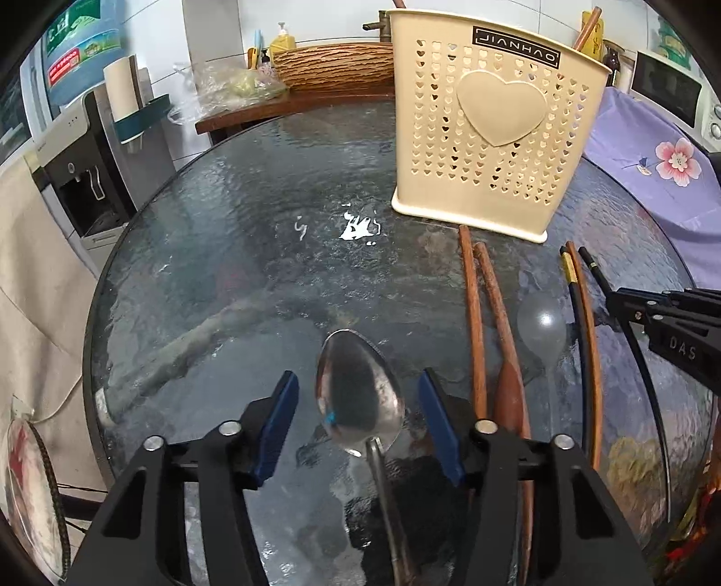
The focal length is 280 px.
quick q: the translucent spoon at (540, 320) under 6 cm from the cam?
nope

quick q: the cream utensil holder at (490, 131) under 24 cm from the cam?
yep

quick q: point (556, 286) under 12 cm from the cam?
nope

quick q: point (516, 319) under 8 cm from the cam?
nope

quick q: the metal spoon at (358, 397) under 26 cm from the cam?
yep

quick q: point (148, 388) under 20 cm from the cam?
yep

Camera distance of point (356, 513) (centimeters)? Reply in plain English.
The depth is 9.3 cm.

